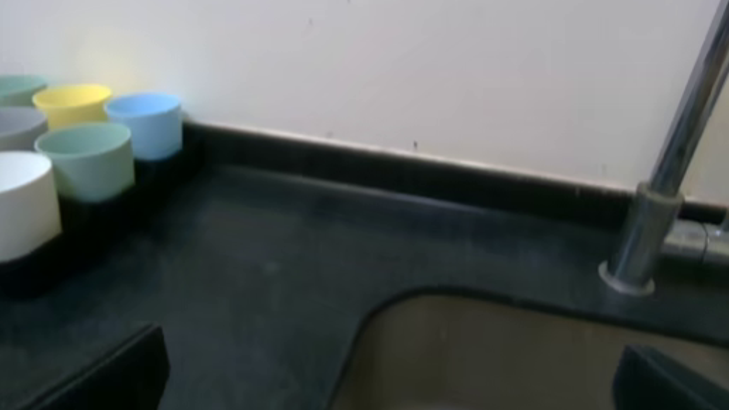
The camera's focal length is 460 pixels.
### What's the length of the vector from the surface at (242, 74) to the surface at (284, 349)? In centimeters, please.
32.4 cm

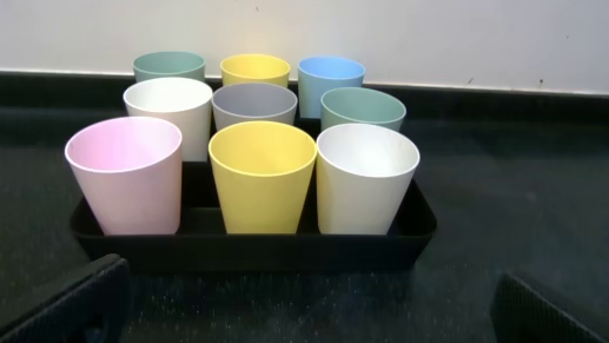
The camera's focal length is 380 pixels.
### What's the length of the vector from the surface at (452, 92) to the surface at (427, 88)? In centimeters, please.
3.6 cm

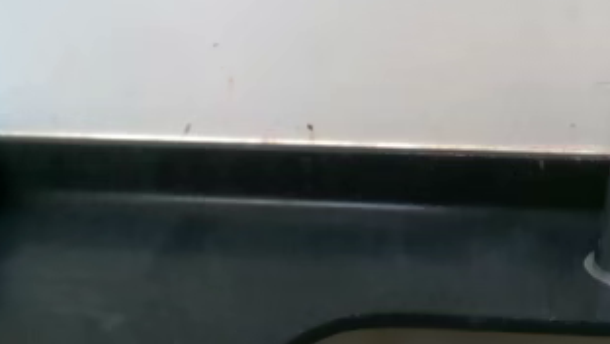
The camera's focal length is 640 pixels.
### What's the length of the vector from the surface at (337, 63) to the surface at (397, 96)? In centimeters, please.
5.2 cm

